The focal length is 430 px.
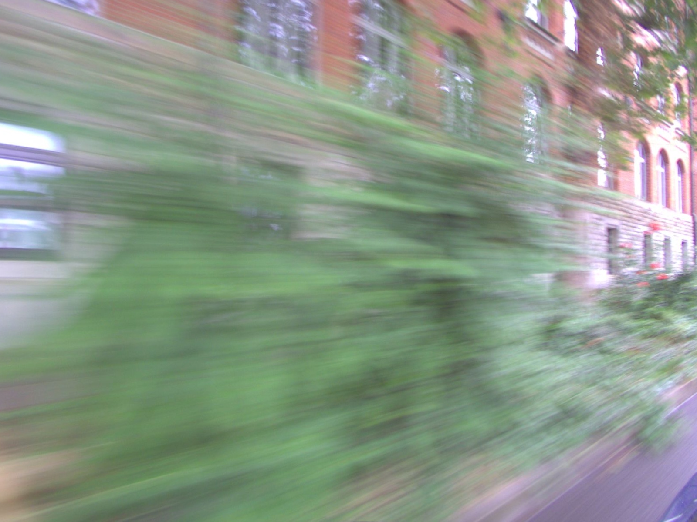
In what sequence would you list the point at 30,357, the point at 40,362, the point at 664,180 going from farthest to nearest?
1. the point at 664,180
2. the point at 30,357
3. the point at 40,362

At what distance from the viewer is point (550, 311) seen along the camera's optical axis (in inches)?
288

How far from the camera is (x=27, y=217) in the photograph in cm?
133

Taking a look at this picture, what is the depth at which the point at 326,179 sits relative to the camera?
2.31 meters

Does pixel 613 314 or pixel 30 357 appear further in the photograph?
pixel 613 314

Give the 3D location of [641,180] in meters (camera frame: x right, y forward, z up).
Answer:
(13.64, 19.53, 3.59)

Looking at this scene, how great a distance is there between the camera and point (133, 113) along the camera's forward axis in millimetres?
1484

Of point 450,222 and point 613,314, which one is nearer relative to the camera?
point 450,222

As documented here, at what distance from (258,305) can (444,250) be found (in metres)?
1.52

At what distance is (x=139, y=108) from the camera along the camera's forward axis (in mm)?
1455

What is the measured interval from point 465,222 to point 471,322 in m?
3.32

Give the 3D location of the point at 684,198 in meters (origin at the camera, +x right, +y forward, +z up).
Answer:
(18.65, 23.23, 3.36)

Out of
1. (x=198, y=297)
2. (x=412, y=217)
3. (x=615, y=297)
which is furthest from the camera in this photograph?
(x=615, y=297)

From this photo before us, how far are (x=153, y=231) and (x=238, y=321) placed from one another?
569 cm

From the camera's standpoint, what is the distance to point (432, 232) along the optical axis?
2958mm

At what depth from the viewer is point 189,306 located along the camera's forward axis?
1.59 m

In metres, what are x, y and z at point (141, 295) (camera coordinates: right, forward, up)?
(-0.71, 1.52, -0.11)

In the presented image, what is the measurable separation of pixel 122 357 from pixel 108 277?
0.60 m

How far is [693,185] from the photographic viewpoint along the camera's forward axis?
23.3 m

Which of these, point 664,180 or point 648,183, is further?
point 664,180

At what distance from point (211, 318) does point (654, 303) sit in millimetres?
8685

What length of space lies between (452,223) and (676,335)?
5.48 meters

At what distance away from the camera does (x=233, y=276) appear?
1781 millimetres
